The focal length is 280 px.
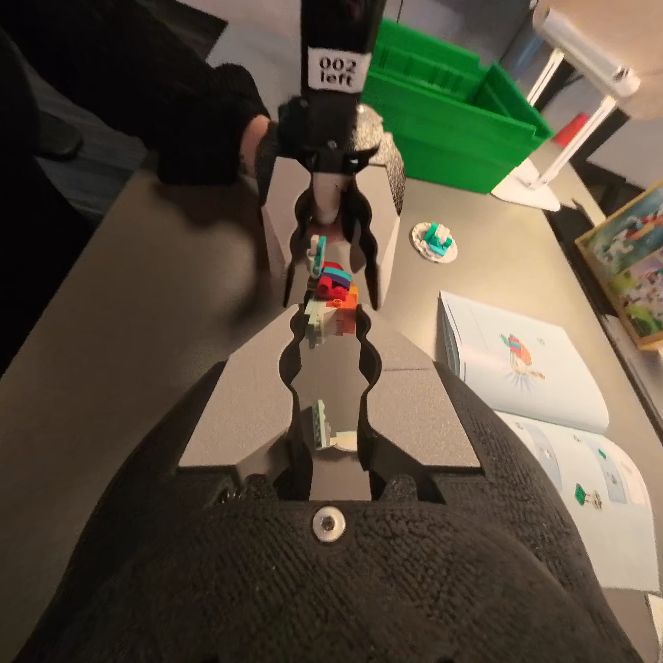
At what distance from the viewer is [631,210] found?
0.391 metres

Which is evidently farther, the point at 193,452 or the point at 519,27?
the point at 519,27

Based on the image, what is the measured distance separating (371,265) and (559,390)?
245mm

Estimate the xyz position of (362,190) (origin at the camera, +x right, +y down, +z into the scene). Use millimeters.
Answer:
(20, -93, 184)

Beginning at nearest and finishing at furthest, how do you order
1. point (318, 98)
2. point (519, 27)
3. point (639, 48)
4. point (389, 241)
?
1. point (389, 241)
2. point (318, 98)
3. point (639, 48)
4. point (519, 27)

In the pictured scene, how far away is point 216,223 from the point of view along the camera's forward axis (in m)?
0.272

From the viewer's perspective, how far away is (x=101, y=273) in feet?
0.711

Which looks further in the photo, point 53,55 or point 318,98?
point 53,55

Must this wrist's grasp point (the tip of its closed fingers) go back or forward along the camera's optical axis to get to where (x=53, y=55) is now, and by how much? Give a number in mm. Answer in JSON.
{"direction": "forward", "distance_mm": 87}

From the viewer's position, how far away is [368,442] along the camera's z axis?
0.072m

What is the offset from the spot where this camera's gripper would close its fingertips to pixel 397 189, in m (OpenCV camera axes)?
(0.045, -0.083, 0.035)

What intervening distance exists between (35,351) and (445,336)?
12.81 inches

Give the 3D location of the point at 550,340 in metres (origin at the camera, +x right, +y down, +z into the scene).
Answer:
(0.252, 0.010, 0.320)

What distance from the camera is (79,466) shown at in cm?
16.0

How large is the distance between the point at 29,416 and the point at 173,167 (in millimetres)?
236

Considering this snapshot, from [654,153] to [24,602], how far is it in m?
4.327

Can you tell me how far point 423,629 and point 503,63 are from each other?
10.428 feet

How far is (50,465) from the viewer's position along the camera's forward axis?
0.157 metres

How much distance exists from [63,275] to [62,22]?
0.207m

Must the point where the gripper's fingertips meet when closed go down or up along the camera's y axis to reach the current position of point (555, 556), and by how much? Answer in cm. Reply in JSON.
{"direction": "down", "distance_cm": 5.3}

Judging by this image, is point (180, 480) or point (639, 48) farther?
point (639, 48)

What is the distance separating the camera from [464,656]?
37 mm

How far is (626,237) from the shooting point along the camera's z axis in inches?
15.44

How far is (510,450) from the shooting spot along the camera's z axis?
0.067 meters

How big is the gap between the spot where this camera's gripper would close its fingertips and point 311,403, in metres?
0.094

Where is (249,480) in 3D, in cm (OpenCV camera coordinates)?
(-1.8, 3.2, 6.0)

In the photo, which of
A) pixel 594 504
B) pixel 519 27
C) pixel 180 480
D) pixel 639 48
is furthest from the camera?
pixel 519 27
